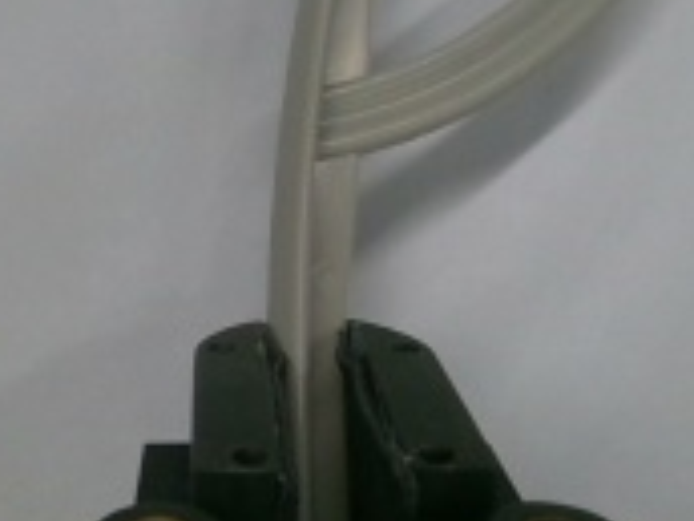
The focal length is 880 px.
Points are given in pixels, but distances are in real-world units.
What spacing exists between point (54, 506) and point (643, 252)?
3.53 inches

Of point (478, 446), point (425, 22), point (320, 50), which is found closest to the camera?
point (478, 446)

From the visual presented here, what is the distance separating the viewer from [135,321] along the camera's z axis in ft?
0.397

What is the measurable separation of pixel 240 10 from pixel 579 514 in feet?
0.312

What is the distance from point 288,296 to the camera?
0.099 metres

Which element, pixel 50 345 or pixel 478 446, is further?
pixel 50 345

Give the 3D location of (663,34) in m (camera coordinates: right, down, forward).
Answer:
(0.047, -0.034, 0.144)

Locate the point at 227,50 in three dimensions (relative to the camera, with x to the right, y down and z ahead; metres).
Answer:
(-0.019, -0.032, 0.137)

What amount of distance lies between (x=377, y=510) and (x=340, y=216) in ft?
0.122

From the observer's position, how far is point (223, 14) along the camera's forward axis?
139 mm

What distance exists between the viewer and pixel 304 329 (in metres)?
0.098

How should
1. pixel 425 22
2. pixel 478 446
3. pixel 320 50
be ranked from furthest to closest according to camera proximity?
pixel 425 22
pixel 320 50
pixel 478 446

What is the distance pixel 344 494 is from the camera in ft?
0.294

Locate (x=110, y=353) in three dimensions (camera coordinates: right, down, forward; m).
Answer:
(-0.033, 0.013, 0.119)

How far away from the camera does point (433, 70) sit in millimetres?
110

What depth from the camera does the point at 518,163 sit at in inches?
5.31

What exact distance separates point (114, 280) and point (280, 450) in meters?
0.053

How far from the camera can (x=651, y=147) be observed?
0.137 m

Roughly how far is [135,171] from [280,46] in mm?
30

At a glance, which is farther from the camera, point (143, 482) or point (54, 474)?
point (54, 474)

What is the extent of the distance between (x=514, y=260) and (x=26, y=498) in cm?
7.6

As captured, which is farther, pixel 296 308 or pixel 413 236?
pixel 413 236

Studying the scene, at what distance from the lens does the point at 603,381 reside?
0.408 ft
